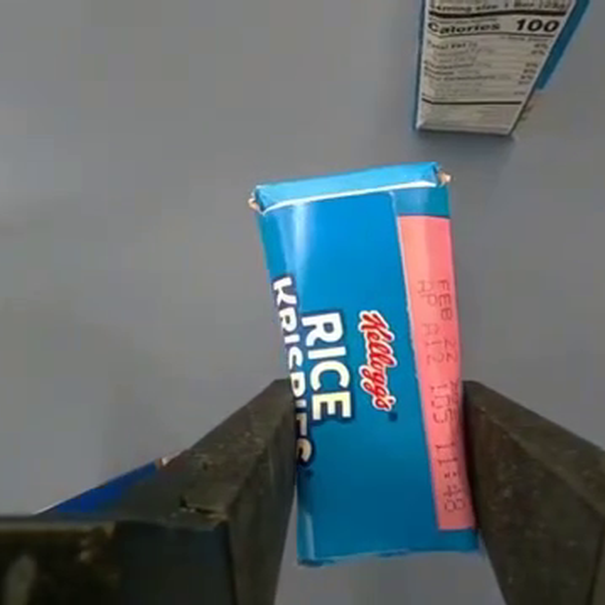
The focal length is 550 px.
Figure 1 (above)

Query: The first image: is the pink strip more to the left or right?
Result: Right.
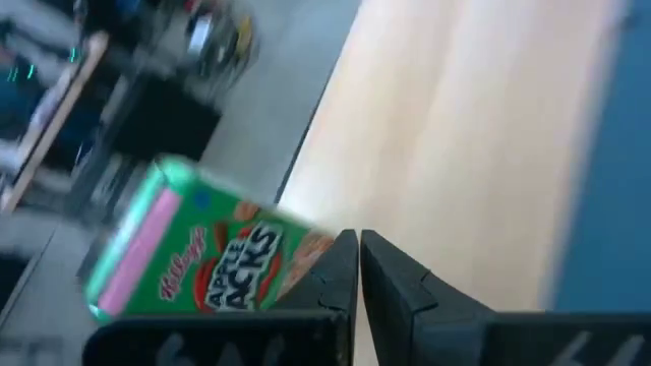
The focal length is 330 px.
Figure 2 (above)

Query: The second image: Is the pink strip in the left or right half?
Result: Left.
